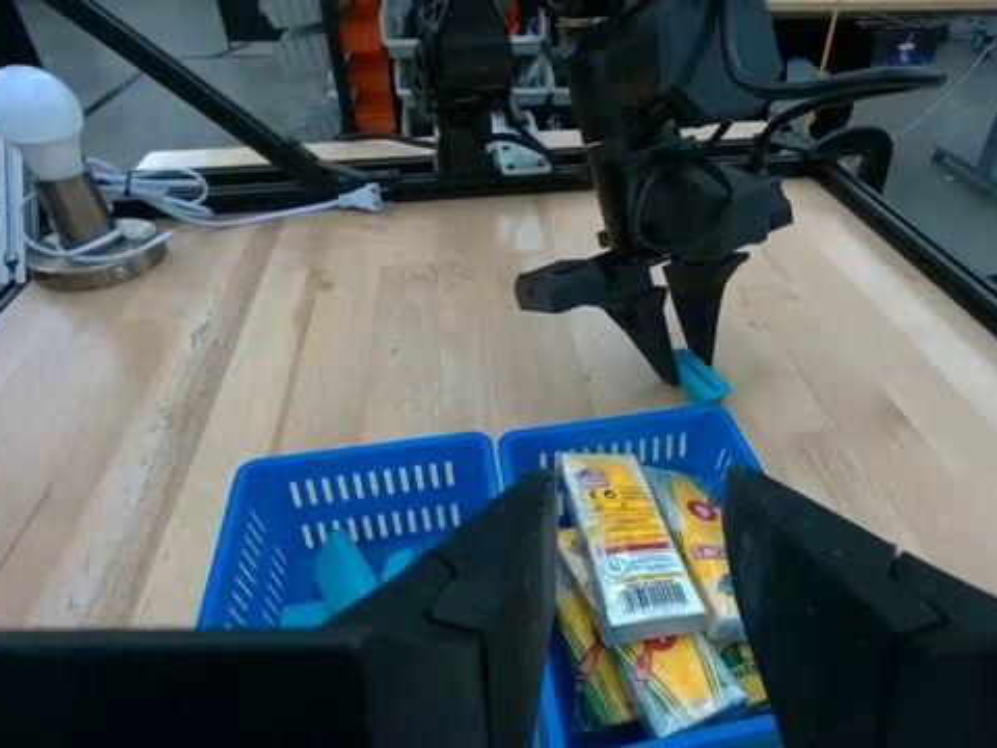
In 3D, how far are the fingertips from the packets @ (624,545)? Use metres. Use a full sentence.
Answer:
From the fingertips, the distance to the packets @ (624,545) comes to 0.17 metres.
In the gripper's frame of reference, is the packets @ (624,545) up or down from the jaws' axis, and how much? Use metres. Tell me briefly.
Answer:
It's 0.10 metres down.
